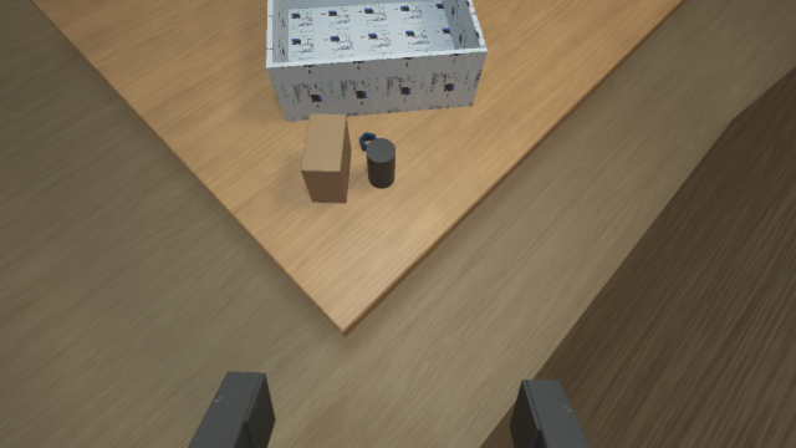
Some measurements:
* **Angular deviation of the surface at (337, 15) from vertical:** 90°
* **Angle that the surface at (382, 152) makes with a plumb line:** 90°
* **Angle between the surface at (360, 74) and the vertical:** 0°
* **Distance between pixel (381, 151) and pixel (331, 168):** 55mm
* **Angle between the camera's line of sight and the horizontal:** 65°
